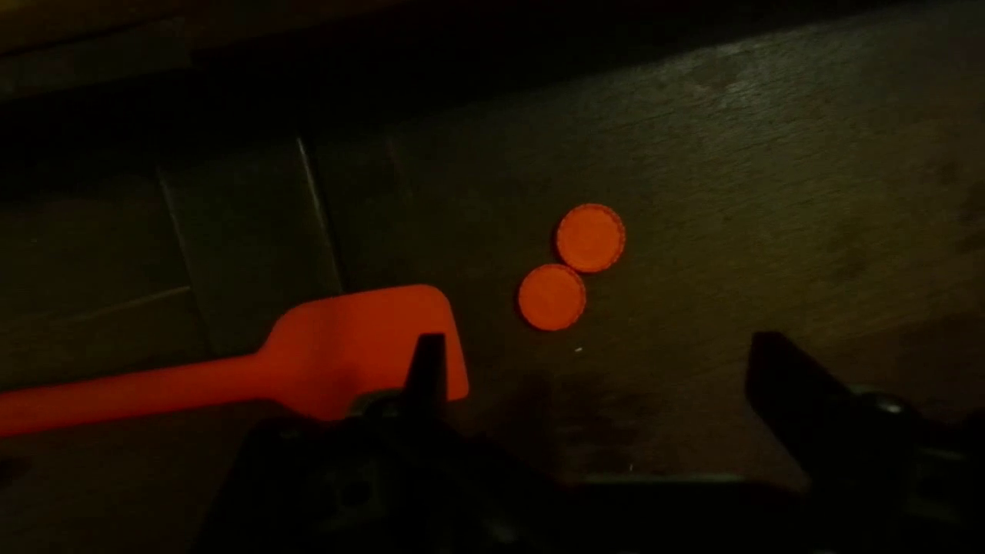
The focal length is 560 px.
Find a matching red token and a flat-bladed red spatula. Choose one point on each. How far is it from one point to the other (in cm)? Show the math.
Matching red token: pixel (591, 237), depth ≈ 26.2 cm
Flat-bladed red spatula: pixel (361, 345), depth ≈ 26.5 cm
Offset in the image plane ≈ 11.9 cm
Depth offset = 26.5 − 26.2 = 0.3 cm
Straight-line distance = √(offset in the image plane² + depth offset²) = √(11.9² + 0.3²) = 11.9 cm
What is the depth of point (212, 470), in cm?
28.0
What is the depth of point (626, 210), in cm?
26.3
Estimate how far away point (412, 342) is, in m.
0.267
